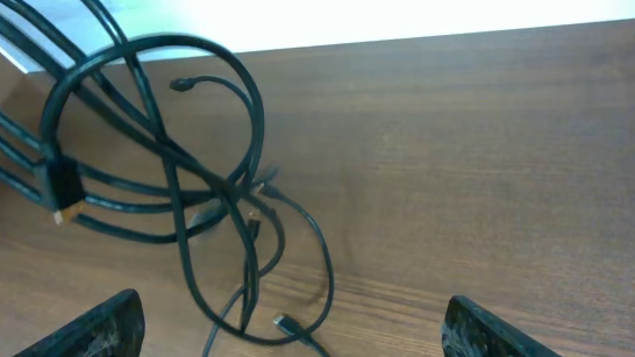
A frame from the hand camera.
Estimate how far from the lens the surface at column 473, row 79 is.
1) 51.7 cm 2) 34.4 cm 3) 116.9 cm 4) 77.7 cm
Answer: 1) 51.7 cm
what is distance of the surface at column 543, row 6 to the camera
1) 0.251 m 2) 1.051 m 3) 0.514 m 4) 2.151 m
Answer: 3) 0.514 m
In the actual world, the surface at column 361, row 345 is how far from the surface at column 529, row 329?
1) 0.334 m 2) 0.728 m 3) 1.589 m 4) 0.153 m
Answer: 4) 0.153 m
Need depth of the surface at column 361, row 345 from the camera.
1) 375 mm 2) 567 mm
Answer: 1) 375 mm
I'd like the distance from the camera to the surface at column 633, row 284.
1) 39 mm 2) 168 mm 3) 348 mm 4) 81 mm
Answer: 3) 348 mm
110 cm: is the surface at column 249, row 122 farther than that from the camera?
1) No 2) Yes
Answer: 1) No
